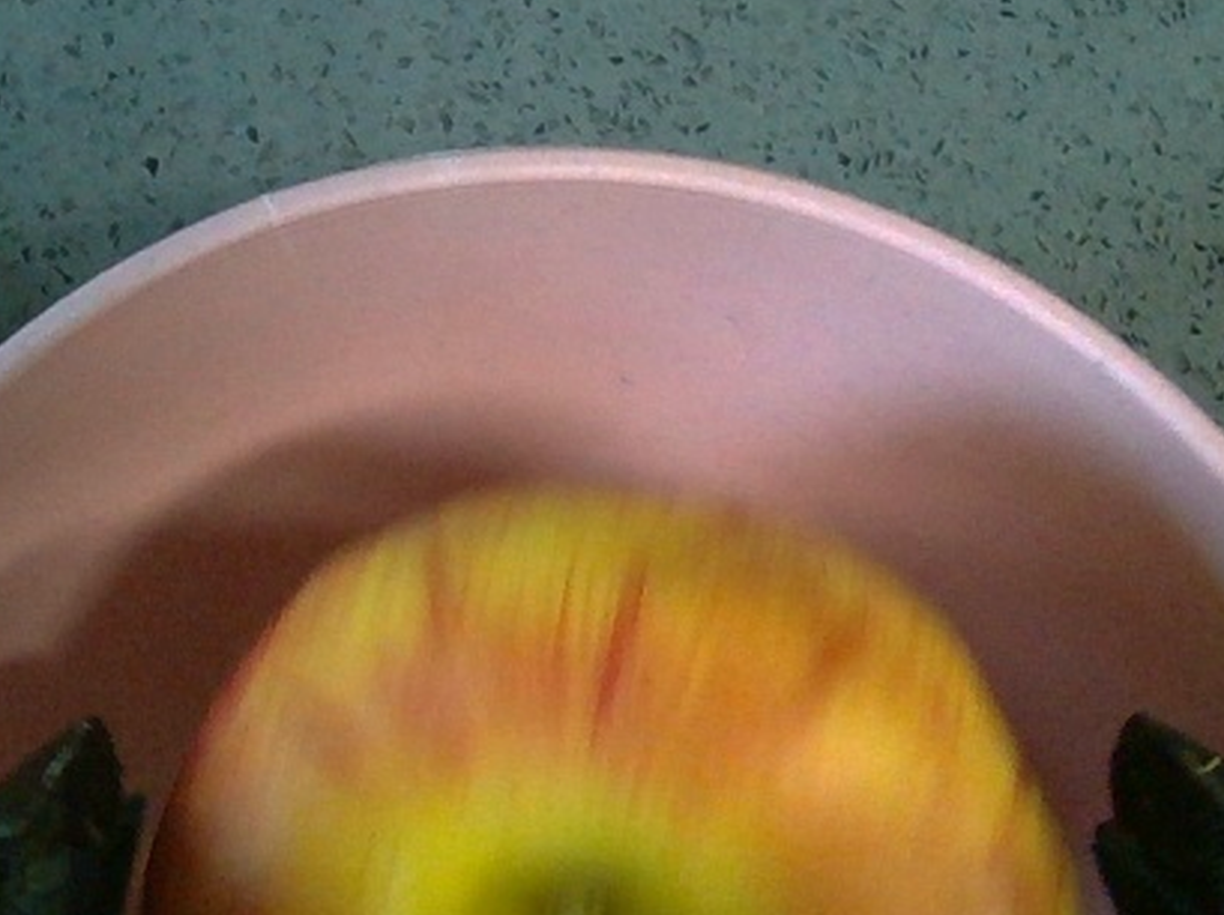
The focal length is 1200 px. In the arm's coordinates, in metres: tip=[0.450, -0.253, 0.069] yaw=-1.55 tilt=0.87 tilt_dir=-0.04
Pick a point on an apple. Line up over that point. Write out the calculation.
Apple: at (614, 901)
Spot straight below the gripper: (591, 734)
Gap right in the image ≈ -0.003 m
Gap up in the image ≈ -0.014 m
Image right, in the arm's axes = (cos(yaw), sin(yaw)) = (cos(-1.55), sin(-1.55)) = (0.021, -1.000)
Image up, in the arm's axes = (-sin(yaw), cos(yaw)) = (1.000, 0.021)
Move = gap right × image right + gap up × image up = -0.003 × (0.021, -1.000) + (-0.014) × (1.000, 0.021) = (-0.014, 0.003) m
New position = tip + move = (0.450, -0.253) + (-0.014, 0.003) = (0.436, -0.250) m
Distance to move = √((-0.014)² + 0.003²) = 0.014 m
Lined up to begin with (within 0.02 m)? 0.014 < 0.02, so yes
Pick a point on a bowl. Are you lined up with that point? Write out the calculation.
Bowl: at (519, 321)
Spot straight below the gripper: (591, 734)
Gap right in the image ≈ -0.007 m
Gap up in the image ≈ 0.038 m
Image right, in the arm's axes = (cos(yaw), sin(yaw)) = (cos(-1.55), sin(-1.55)) = (0.021, -1.000)
Image up, in the arm's axes = (-sin(yaw), cos(yaw)) = (1.000, 0.021)
Move = gap right × image right + gap up × image up = -0.007 × (0.021, -1.000) + 0.038 × (1.000, 0.021) = (0.038, 0.008) m
New position = tip + move = (0.450, -0.253) + (0.038, 0.008) = (0.488, -0.245) m
Distance to move = √(0.038² + 0.008²) = 0.039 m
Lined up (within 0.02 m)? 0.039 ≥ 0.02, so no
